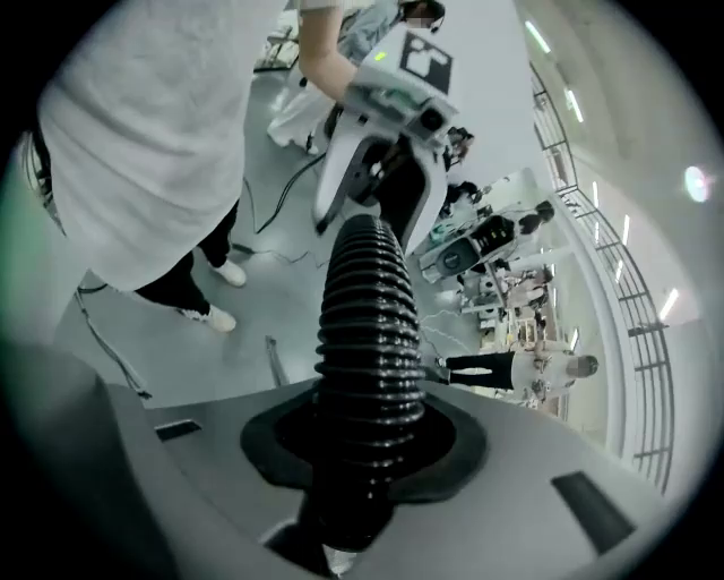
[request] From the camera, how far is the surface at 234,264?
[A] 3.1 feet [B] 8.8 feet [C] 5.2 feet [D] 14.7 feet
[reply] [A]
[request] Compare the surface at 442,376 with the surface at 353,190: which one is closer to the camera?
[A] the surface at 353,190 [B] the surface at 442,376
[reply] [B]
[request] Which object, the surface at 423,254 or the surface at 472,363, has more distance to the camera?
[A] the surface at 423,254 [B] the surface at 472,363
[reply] [A]
